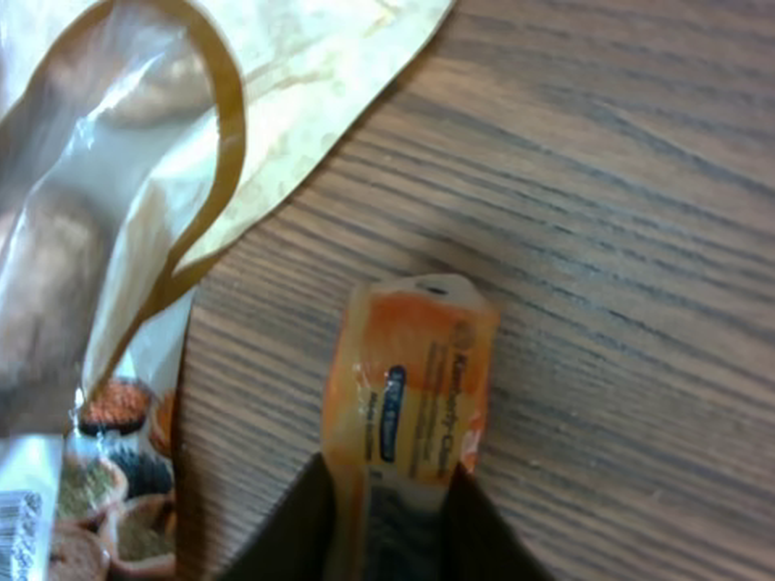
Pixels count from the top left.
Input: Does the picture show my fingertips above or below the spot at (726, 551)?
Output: above
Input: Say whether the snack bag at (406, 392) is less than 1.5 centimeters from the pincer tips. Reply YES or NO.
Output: NO
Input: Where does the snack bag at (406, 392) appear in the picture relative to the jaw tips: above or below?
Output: above
